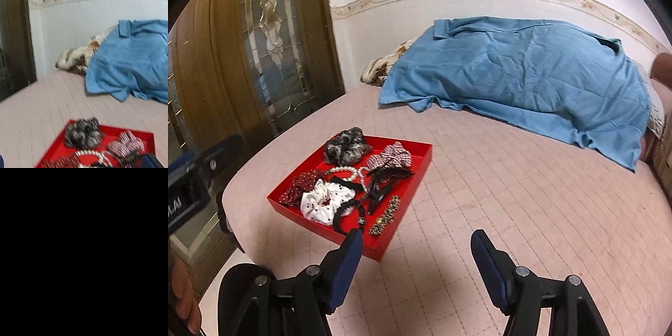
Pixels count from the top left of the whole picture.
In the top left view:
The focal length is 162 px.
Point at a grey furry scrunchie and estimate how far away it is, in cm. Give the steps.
Position in the image: (83, 133)
Endpoints: (64, 135), (103, 132)
Size in pixels = sqrt((103 - 64)**2 + (135 - 132)**2) = 39 px
Physical size ~ 9.7 cm
Distance = focal length * physical size / size in pixels = 162 * 9.7 / 39 = 40.3 cm
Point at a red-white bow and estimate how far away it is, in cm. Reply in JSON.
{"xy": [124, 146], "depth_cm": 34.7}
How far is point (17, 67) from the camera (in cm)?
113.2
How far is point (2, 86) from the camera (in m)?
1.05
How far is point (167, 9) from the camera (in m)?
0.70
